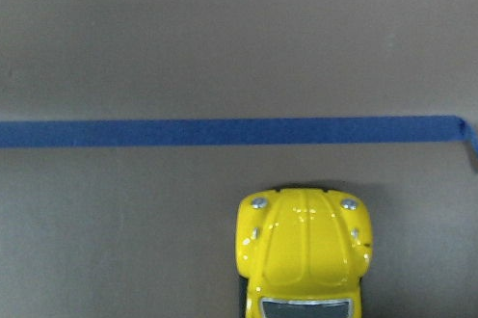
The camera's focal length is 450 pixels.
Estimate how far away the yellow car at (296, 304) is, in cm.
14.7
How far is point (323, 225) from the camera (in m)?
0.149
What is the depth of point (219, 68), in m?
0.173
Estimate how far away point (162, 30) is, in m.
0.172
